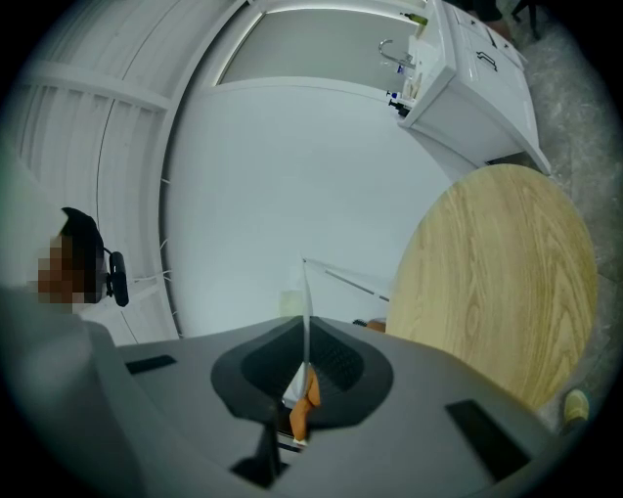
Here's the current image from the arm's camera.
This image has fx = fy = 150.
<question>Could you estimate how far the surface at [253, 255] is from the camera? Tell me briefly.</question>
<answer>Looks like 97.3 cm.</answer>
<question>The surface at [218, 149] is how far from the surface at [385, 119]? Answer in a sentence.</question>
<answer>The distance is about 107.1 cm.</answer>
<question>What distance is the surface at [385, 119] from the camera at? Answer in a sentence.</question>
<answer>The depth is 58.6 cm.</answer>
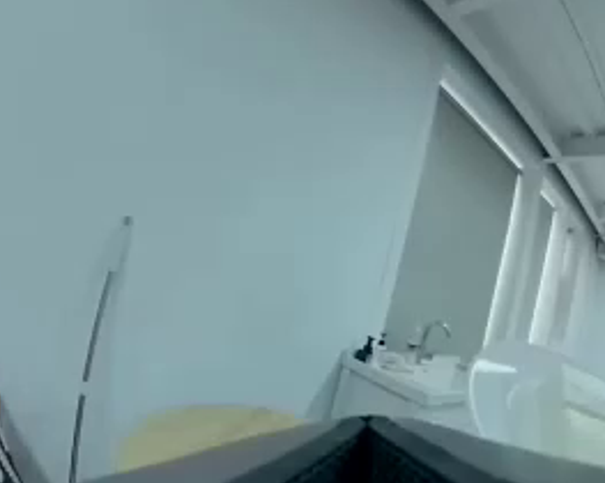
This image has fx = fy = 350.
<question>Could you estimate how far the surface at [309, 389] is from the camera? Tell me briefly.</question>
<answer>Looks like 136.0 cm.</answer>
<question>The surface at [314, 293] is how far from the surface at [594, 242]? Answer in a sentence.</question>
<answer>The distance is about 416.5 cm.</answer>
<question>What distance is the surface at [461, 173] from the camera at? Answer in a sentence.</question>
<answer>The depth is 202.3 cm.</answer>
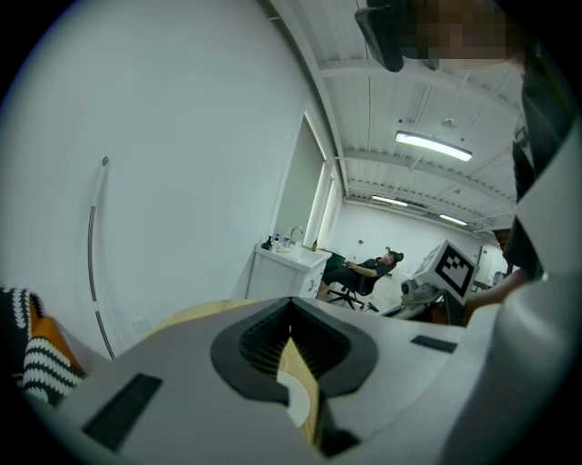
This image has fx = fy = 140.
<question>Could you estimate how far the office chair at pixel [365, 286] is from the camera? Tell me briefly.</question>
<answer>Looks like 162.7 cm.</answer>
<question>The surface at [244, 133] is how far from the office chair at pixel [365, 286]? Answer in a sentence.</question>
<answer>The distance is about 204.5 cm.</answer>
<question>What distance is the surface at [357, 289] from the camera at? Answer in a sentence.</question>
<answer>The depth is 161.4 cm.</answer>
